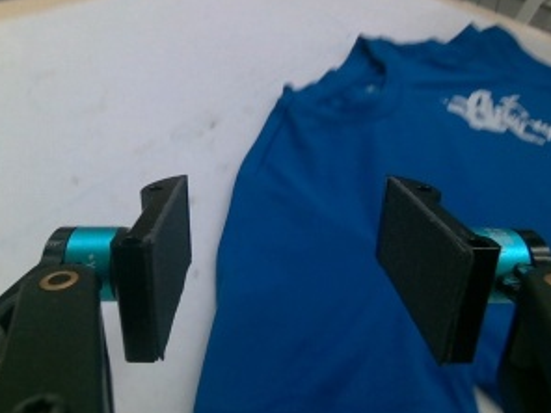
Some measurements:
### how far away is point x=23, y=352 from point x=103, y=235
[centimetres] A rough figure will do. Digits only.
3

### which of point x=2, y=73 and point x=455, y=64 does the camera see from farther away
point x=455, y=64

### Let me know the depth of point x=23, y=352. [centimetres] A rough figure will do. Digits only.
5

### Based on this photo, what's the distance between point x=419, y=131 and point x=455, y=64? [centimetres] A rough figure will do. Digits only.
12

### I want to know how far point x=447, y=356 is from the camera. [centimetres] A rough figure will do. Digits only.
8

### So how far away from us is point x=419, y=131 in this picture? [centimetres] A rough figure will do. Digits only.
31

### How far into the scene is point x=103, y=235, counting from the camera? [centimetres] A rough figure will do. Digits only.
8

